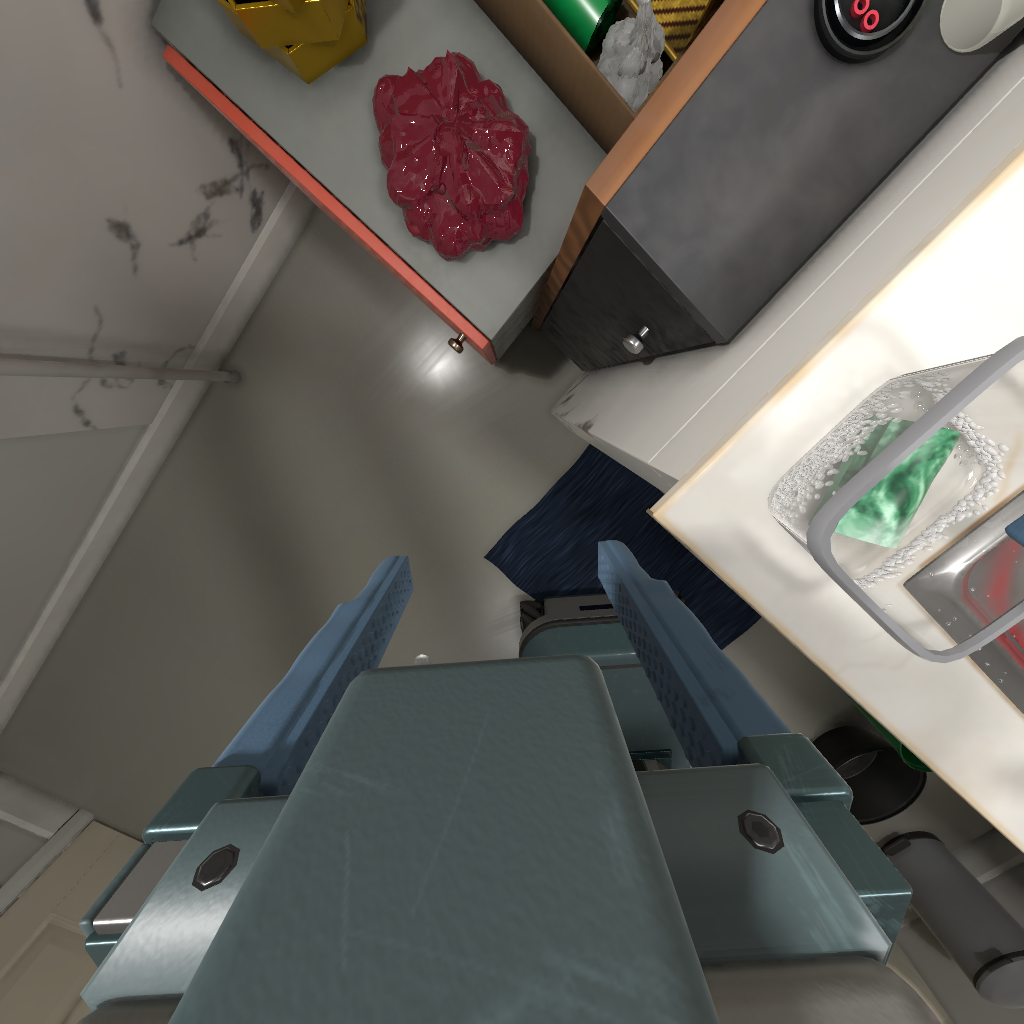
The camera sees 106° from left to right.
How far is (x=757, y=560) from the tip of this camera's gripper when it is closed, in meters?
0.19

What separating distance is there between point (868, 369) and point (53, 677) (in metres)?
2.06

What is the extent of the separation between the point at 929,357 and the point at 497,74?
563mm

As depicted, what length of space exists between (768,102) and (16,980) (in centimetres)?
245.3

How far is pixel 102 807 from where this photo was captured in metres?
1.41

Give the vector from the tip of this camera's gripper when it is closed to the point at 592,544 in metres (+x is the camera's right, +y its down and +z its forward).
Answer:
(0.237, 0.071, 0.947)

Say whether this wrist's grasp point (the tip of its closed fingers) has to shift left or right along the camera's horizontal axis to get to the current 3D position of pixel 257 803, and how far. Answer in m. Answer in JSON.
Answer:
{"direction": "left", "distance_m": 0.033}

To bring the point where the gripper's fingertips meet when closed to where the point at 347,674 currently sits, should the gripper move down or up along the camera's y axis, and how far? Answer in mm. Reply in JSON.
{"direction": "down", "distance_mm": 19}

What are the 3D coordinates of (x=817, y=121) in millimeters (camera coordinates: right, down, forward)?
(223, -285, 280)

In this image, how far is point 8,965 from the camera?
1.12 meters

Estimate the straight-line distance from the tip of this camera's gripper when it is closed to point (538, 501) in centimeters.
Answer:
91.3

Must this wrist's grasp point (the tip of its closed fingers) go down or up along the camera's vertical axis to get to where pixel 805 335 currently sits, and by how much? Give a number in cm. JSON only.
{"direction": "up", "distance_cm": 13.5}

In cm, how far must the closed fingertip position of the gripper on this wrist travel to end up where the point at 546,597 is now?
103.0

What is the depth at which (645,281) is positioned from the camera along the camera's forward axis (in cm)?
34.3

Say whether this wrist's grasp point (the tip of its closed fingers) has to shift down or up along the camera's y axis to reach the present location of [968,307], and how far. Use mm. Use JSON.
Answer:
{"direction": "up", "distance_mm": 136}

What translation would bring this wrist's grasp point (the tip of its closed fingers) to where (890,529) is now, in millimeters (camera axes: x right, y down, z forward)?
(226, -13, 59)

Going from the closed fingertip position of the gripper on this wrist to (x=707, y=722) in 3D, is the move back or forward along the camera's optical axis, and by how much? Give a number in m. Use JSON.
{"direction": "back", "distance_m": 0.092}

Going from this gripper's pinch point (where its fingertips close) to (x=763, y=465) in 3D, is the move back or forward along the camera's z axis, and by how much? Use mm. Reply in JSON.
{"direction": "forward", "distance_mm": 69}

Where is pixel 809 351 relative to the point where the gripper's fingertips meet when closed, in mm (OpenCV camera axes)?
(180, -118, 60)

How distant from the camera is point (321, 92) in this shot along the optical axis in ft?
1.52
